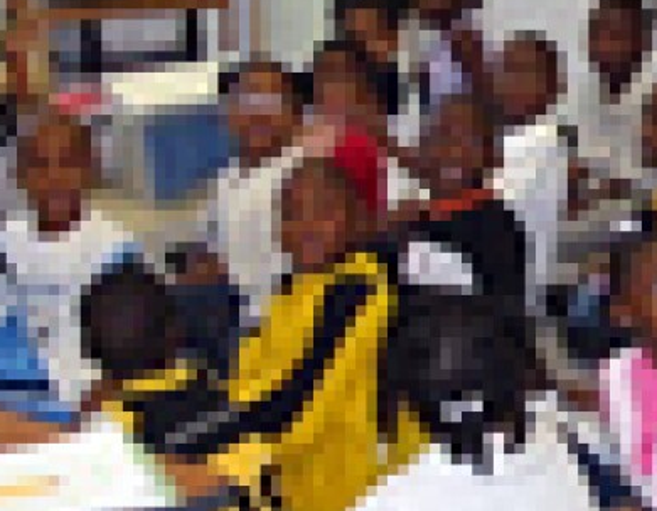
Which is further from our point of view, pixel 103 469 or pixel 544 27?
pixel 544 27

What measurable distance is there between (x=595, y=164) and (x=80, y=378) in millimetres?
1800

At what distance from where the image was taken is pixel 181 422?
2562mm

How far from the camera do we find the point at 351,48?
4.46m

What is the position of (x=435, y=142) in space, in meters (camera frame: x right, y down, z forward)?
(0.22, -0.23, 4.01)

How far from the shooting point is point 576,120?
15.2 feet

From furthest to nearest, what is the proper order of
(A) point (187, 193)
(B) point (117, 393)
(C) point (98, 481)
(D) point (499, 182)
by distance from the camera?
1. (A) point (187, 193)
2. (D) point (499, 182)
3. (B) point (117, 393)
4. (C) point (98, 481)

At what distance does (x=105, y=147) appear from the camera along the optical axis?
5973mm

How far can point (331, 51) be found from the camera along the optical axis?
4.32m

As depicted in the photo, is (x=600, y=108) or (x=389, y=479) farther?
(x=600, y=108)

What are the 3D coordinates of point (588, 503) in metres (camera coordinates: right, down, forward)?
(0.33, 0.31, 2.51)

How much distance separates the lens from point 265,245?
3.67 metres

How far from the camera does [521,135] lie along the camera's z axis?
13.6 ft

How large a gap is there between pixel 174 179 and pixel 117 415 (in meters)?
3.45

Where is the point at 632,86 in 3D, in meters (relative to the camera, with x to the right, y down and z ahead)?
(0.72, -0.40, 4.68)

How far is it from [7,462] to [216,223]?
5.52 feet

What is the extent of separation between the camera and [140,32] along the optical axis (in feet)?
22.6

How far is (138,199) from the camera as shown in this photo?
588 cm

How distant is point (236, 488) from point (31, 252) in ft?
4.24

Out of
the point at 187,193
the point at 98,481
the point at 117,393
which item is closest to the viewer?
the point at 98,481

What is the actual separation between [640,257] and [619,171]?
1699mm

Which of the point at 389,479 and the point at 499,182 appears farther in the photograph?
the point at 499,182

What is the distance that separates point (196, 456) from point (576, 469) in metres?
0.50
